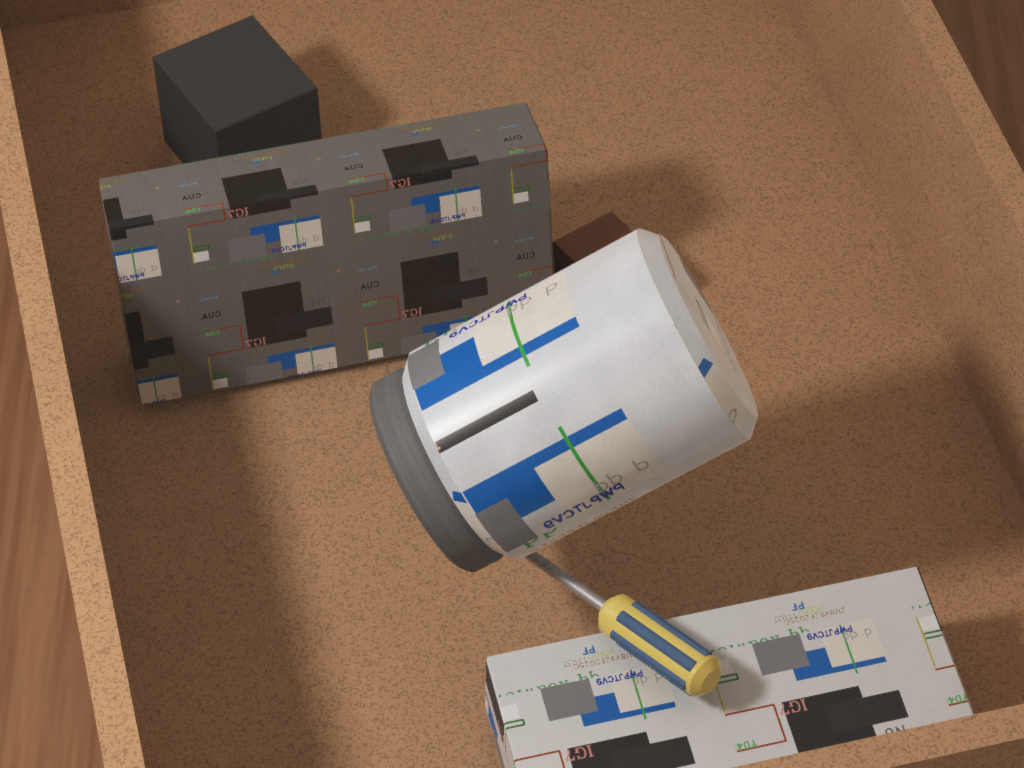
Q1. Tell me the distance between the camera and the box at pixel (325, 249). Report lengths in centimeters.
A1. 118.0 cm

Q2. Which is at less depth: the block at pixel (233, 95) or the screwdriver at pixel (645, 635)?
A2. the screwdriver

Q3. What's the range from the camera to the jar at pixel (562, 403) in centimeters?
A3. 101.9 cm

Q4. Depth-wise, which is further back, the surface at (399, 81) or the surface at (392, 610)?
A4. the surface at (399, 81)

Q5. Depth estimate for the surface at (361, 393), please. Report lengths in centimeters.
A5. 121.8 cm

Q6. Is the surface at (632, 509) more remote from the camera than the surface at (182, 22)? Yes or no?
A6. no

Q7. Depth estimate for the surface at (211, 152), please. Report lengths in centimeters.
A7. 126.8 cm

